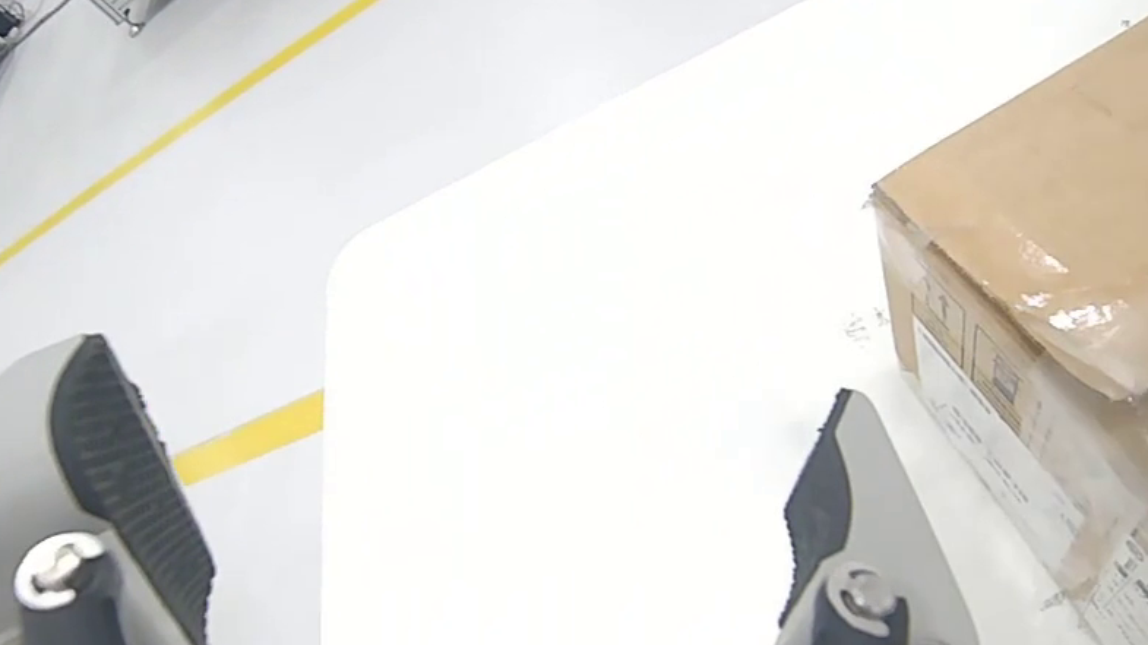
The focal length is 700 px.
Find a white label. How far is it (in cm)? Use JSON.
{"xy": [1002, 448], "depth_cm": 28.4}
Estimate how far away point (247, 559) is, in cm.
143.1
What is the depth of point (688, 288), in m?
0.479
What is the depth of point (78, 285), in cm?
236.3
